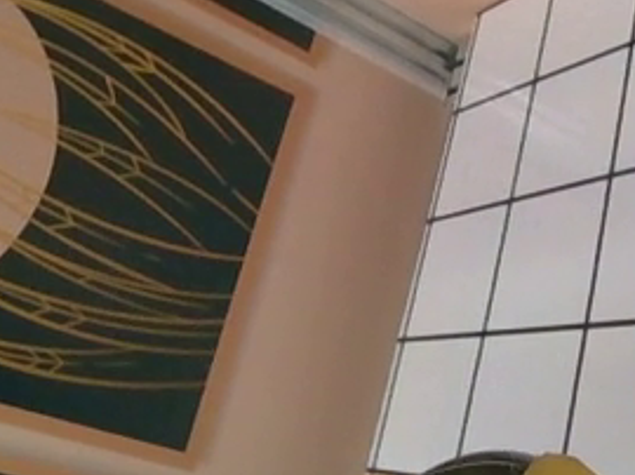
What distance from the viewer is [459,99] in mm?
785

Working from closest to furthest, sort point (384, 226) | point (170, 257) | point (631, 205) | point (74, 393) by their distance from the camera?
point (631, 205) → point (74, 393) → point (170, 257) → point (384, 226)

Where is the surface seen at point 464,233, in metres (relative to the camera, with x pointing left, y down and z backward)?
(-0.113, -0.003, -0.703)

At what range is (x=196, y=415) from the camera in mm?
730

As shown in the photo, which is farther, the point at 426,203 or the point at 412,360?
the point at 426,203

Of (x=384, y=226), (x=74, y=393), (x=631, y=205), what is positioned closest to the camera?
(x=631, y=205)

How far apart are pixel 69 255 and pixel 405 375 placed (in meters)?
0.262

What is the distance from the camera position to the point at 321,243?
2.626 feet

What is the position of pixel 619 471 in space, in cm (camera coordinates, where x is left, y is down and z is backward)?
(-16.2, 12.6, -48.8)

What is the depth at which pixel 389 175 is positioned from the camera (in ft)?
2.766

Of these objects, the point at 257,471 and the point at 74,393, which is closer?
the point at 74,393

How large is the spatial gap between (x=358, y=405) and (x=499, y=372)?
17.6cm

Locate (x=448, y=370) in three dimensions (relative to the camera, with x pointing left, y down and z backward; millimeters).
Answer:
(-93, 94, -659)

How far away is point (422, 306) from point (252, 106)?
225 mm

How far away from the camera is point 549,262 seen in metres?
0.602

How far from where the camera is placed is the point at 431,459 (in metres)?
0.639

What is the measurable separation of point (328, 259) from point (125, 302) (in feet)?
0.571

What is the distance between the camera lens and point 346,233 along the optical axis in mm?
814

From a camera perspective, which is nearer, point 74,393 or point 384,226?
point 74,393

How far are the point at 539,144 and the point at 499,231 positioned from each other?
69mm

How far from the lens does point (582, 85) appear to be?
63.8 centimetres

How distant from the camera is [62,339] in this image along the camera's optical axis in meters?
0.694

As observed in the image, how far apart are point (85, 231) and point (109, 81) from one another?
11.9 centimetres
